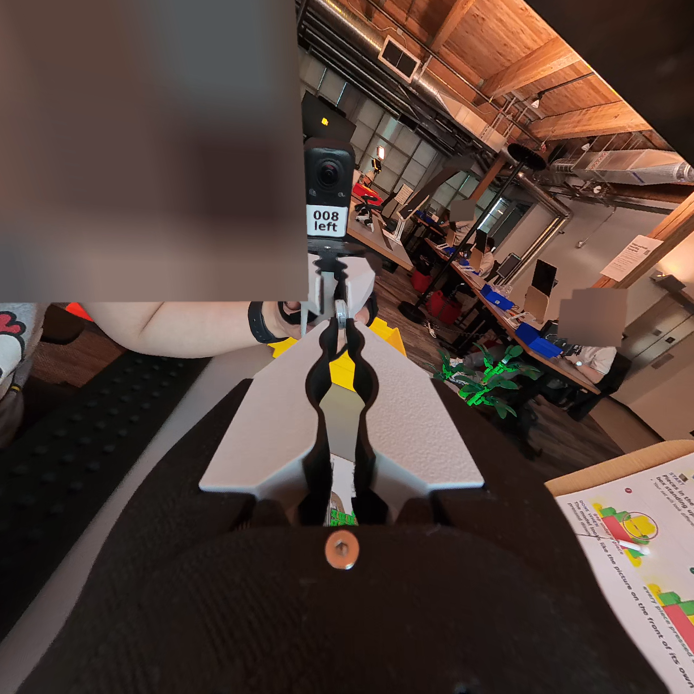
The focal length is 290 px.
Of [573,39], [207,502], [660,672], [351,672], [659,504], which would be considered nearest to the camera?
[351,672]

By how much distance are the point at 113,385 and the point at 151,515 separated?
39.6 centimetres

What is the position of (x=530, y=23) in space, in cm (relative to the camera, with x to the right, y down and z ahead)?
(233.0, -411.1, 369.8)

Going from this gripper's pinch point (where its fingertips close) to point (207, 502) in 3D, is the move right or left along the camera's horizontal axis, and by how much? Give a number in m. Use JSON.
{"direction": "left", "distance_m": 0.028}

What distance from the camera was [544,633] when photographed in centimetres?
4.1

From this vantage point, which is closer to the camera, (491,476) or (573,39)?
(491,476)

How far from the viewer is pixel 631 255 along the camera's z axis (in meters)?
2.83

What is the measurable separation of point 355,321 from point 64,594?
33.3cm

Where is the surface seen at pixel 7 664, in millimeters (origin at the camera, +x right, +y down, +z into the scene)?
(-235, 220, 201)

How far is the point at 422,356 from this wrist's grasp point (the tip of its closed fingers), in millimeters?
2831

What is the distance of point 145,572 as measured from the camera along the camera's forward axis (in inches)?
1.99

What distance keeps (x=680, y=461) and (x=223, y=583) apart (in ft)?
1.75

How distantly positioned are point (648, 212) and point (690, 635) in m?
7.17

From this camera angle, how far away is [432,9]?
451.0cm

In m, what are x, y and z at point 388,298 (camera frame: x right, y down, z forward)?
(0.532, -0.629, 3.742)

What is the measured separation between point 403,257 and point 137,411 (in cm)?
171.5

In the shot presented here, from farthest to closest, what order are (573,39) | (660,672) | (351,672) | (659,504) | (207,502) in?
(573,39) → (659,504) → (660,672) → (207,502) → (351,672)

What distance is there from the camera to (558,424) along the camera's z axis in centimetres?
337.1

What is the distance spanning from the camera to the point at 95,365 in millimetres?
1185

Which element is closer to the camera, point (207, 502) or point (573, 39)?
point (207, 502)

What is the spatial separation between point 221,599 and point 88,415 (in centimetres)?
38.9

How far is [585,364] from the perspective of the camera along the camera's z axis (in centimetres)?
241.0

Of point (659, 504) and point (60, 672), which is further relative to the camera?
point (659, 504)

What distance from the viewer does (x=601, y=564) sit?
336mm

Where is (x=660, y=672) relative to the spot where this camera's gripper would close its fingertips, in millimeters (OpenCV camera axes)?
(288, 310, 113)

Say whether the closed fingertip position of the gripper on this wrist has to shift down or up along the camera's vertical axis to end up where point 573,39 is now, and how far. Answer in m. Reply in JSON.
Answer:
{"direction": "up", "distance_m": 2.043}

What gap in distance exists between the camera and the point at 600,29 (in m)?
1.92
